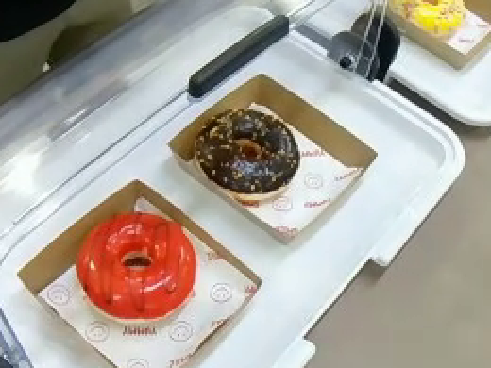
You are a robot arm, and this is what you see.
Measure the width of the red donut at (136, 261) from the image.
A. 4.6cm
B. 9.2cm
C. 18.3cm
B
